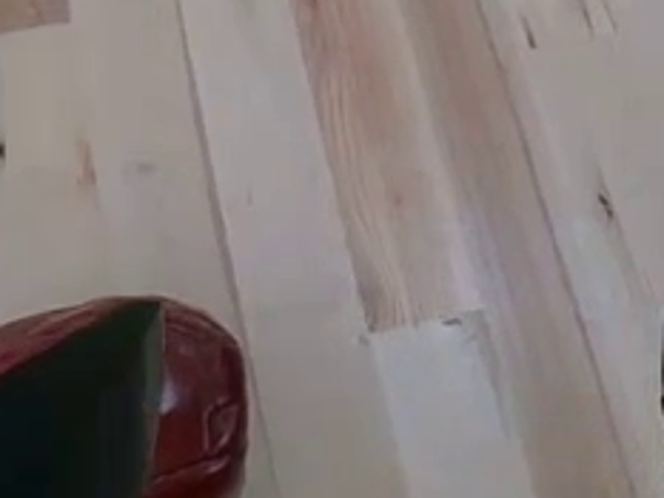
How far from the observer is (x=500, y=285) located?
0.350 metres

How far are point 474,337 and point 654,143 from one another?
0.361 feet

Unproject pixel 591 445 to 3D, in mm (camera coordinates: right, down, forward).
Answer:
(93, 70, 338)

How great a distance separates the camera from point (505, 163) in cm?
36.3

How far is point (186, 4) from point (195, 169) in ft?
0.233

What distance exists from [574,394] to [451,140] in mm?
106

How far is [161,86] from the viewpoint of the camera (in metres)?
0.360

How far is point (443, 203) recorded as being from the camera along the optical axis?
1.170 feet

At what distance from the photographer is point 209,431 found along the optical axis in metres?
0.267

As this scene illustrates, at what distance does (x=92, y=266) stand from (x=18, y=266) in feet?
0.088

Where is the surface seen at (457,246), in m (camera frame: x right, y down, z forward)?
(0.047, -0.002, 0.353)

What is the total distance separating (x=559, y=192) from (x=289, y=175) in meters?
0.106

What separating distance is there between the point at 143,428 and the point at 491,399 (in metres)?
0.254

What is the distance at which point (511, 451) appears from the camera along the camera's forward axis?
335 mm

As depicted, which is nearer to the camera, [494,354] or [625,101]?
[494,354]

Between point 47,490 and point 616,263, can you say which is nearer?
point 47,490

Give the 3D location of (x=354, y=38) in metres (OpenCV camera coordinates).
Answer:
(0.009, -0.086, 0.371)

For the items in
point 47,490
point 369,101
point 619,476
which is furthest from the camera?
point 369,101

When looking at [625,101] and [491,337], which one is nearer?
[491,337]

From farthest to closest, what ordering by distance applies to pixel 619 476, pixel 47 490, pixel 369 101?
pixel 369 101, pixel 619 476, pixel 47 490

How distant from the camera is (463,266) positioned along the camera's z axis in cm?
35.1

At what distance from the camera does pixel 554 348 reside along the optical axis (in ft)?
1.135

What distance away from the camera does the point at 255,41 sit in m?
0.367
